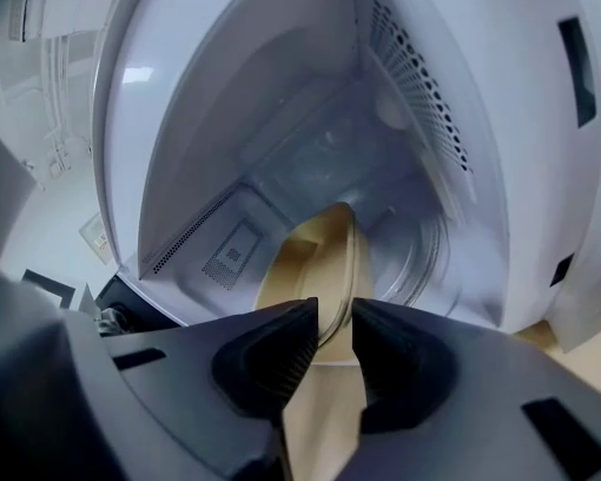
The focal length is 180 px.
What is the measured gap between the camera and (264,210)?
0.386m

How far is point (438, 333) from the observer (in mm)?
52

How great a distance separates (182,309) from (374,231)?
267mm

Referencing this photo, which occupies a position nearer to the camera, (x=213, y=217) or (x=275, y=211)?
(x=213, y=217)

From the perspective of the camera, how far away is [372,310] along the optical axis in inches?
3.16

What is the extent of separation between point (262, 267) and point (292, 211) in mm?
135

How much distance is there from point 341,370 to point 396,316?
0.550 feet

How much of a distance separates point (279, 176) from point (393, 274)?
27.5 cm

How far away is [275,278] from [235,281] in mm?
151

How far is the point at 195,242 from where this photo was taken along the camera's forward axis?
0.259m

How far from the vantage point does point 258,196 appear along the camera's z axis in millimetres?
377

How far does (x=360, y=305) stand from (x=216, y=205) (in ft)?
0.957

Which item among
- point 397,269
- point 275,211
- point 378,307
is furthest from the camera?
point 275,211

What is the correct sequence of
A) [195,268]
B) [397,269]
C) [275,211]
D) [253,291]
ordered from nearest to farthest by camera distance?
[397,269] < [195,268] < [253,291] < [275,211]

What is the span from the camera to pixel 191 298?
224 millimetres

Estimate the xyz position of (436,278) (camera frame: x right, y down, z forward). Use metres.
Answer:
(0.116, 0.037, 0.127)

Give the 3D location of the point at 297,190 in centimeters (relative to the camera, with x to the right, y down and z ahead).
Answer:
(-0.7, -10.1, 35.2)

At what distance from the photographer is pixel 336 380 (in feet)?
0.603

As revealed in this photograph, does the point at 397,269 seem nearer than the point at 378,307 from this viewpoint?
No

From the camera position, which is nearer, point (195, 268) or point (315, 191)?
point (195, 268)

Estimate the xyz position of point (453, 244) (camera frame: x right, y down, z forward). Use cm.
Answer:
(13.9, 0.8, 12.9)

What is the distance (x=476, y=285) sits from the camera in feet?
0.308

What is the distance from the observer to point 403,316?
6.9 cm
